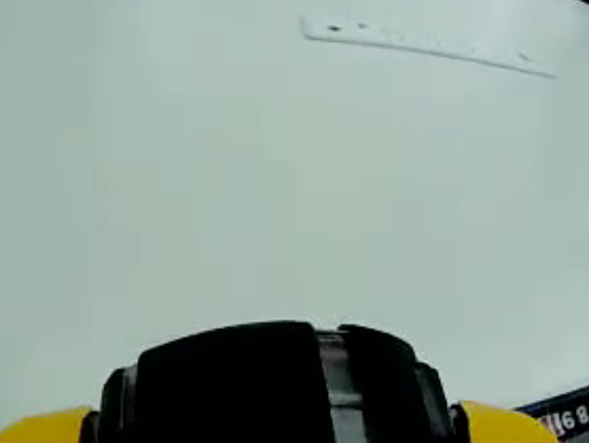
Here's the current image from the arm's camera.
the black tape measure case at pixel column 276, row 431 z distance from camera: 75 mm
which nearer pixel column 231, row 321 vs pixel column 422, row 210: pixel column 231, row 321
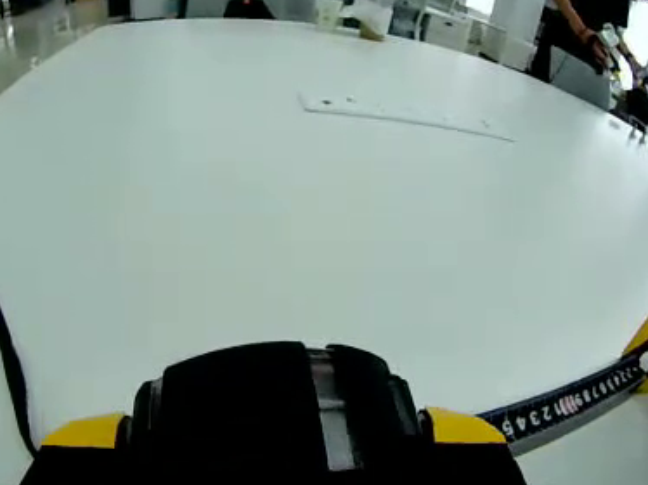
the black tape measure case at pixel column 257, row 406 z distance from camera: 74 mm
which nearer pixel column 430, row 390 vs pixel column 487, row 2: pixel column 430, row 390
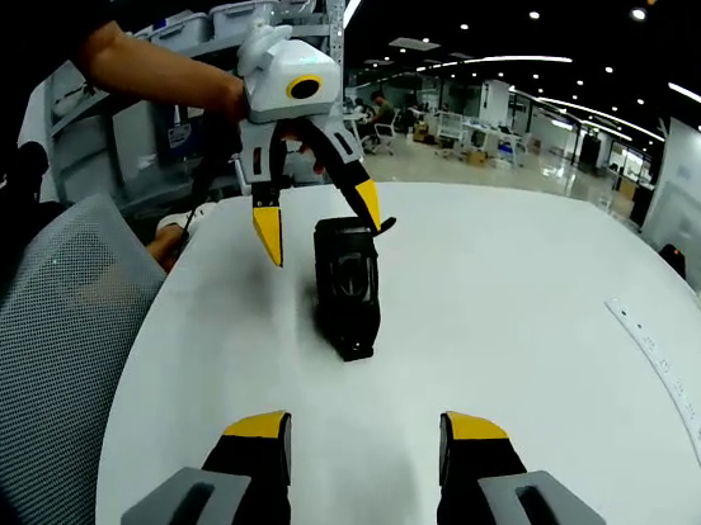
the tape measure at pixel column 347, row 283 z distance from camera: 189 mm
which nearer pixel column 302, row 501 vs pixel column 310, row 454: pixel column 302, row 501
